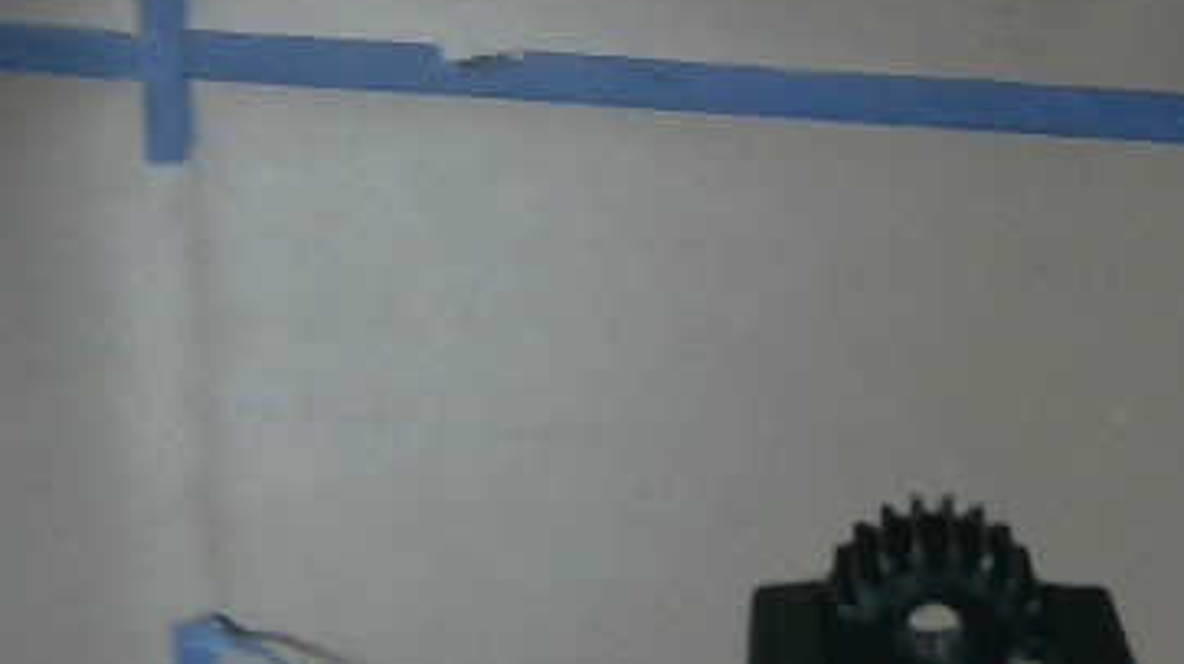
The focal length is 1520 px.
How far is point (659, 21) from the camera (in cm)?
29.1
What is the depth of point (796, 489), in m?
0.313
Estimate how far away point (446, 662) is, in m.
0.327
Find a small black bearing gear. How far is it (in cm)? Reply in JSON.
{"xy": [930, 590], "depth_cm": 15.4}
